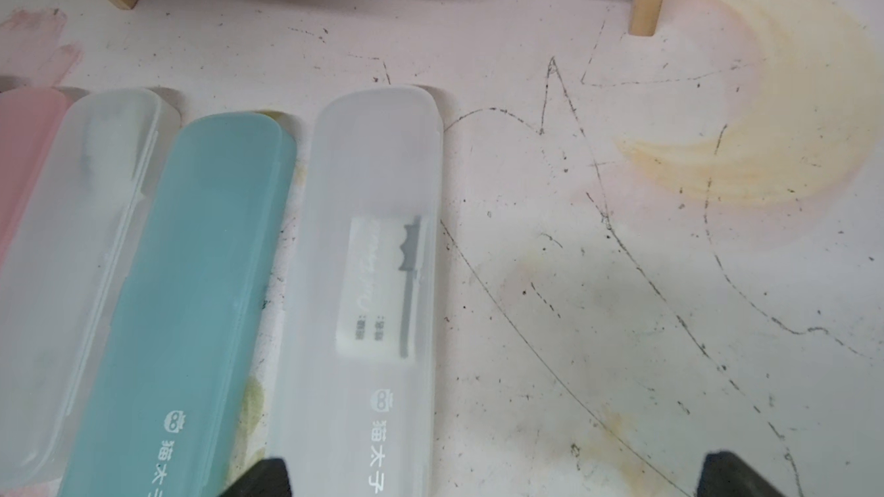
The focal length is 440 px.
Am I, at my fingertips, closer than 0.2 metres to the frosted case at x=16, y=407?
no
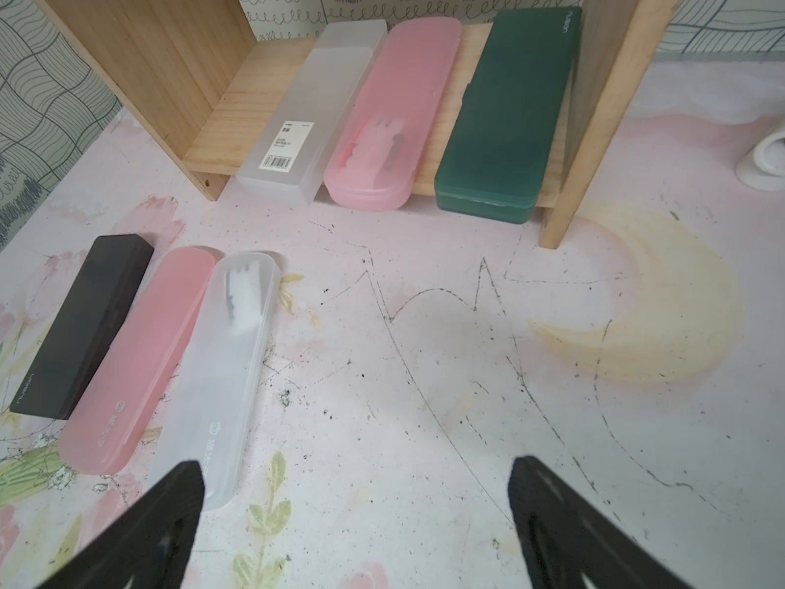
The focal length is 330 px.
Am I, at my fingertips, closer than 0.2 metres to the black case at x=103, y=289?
no
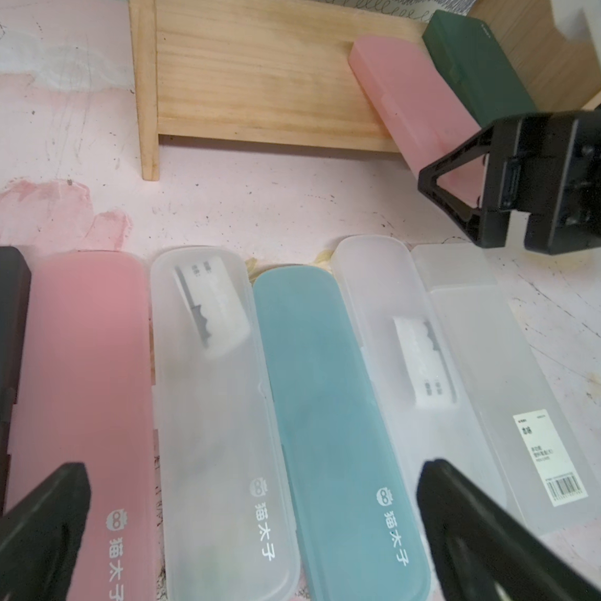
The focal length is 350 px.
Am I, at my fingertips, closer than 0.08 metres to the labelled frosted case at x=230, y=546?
no
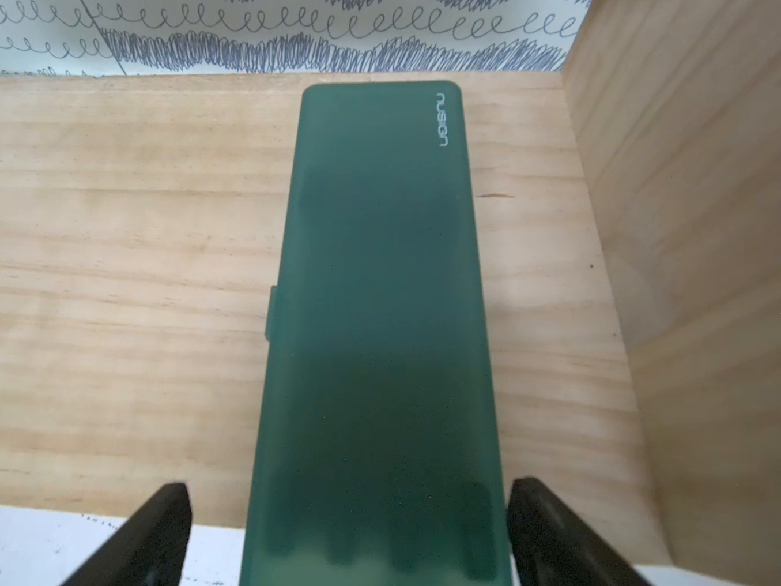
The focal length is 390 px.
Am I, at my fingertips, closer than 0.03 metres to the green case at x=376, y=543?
yes
